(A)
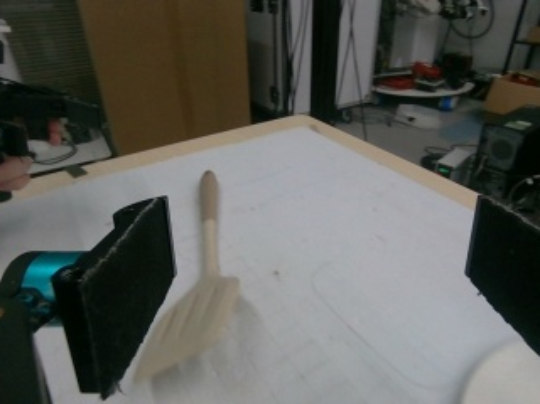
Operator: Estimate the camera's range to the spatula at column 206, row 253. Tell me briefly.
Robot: The spatula at column 206, row 253 sits about 14.4 inches away.
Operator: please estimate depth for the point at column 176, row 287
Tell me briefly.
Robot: Around 13.1 inches.
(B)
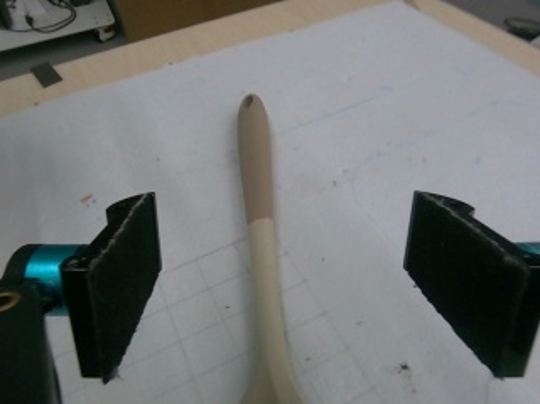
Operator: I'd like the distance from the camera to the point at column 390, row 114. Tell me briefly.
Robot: Maybe 11.2 inches.
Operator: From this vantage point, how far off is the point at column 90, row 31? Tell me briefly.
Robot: 66.3 inches, roughly.
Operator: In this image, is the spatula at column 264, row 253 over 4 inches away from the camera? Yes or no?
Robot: Yes
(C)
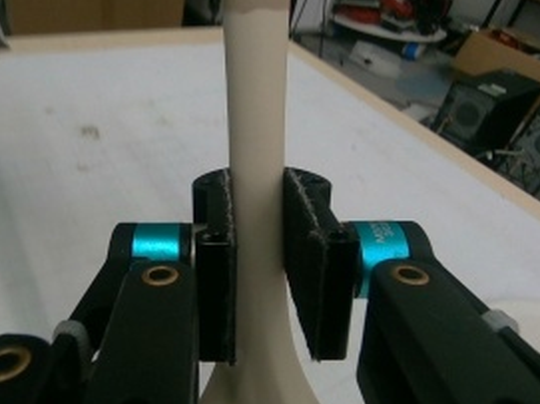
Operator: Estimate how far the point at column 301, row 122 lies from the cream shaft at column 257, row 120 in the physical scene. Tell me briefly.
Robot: Around 15.9 inches, point to point.
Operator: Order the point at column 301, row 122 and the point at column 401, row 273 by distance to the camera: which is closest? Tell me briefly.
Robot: The point at column 401, row 273 is the nearer one.
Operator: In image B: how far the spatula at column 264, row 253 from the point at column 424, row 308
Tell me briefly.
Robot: roughly 3.4 inches
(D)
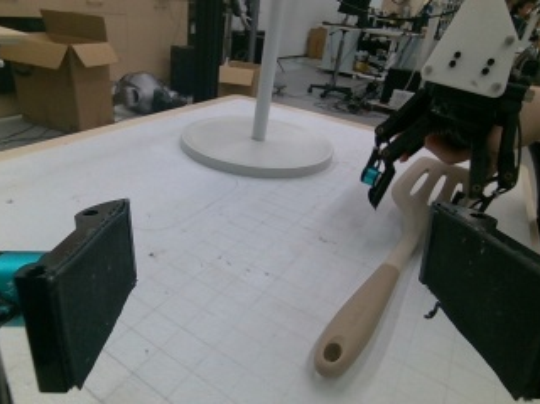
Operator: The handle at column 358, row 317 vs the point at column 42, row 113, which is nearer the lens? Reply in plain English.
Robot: The handle at column 358, row 317, by the look of it.
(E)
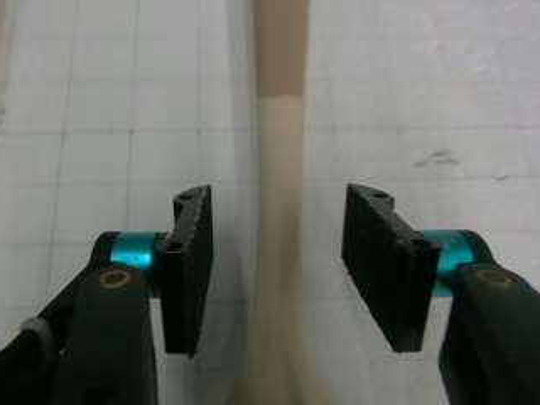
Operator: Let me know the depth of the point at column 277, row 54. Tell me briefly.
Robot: Estimated at 5.5 inches.
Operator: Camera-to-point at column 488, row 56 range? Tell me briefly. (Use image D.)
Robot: I'd say 9.9 inches.
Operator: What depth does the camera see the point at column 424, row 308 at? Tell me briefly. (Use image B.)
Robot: It's about 7.4 inches away.
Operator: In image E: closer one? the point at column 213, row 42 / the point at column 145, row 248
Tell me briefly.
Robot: The point at column 145, row 248 is closest.
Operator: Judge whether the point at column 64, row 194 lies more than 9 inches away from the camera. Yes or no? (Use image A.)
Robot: Yes
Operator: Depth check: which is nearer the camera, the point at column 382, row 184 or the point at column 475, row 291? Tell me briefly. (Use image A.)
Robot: The point at column 475, row 291 is closest.
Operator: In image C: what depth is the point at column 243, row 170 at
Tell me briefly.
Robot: 3.4 inches or so.
